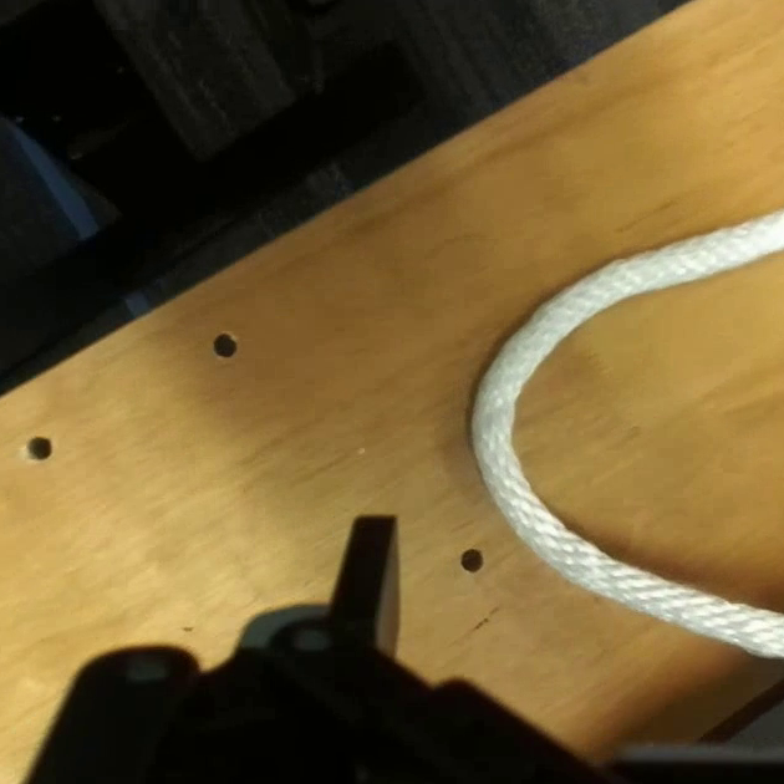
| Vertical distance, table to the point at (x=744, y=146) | 0.0 cm |
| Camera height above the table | 37.5 cm |
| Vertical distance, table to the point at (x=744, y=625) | 4.1 cm |
